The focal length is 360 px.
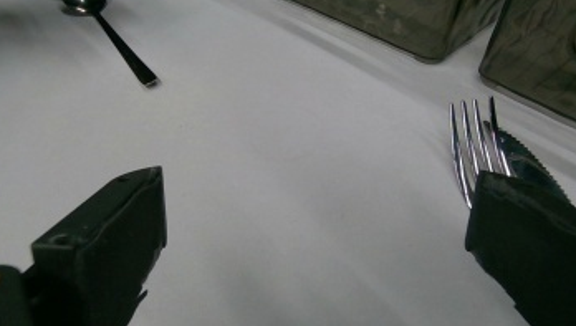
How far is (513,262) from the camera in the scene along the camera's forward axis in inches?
3.07

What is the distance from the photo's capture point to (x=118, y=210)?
0.070m

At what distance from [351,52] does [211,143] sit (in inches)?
4.24

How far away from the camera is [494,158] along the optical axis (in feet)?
0.542

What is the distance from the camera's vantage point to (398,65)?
214 millimetres

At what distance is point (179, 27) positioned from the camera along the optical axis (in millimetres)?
269

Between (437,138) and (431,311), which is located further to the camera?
(437,138)

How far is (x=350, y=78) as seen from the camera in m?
0.211

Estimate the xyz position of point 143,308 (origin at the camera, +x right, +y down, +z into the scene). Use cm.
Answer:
(-5.5, 5.6, 13.6)

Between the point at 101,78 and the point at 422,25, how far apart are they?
8.05 inches

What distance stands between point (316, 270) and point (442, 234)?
52 mm

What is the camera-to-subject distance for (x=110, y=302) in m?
0.065

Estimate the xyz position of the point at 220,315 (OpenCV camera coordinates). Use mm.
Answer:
(-25, 56, 133)

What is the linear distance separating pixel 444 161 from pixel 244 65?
0.437 feet

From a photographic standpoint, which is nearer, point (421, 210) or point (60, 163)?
point (421, 210)

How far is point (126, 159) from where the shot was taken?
0.187 meters

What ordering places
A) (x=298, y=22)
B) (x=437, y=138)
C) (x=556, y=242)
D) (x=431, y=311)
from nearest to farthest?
1. (x=556, y=242)
2. (x=431, y=311)
3. (x=437, y=138)
4. (x=298, y=22)
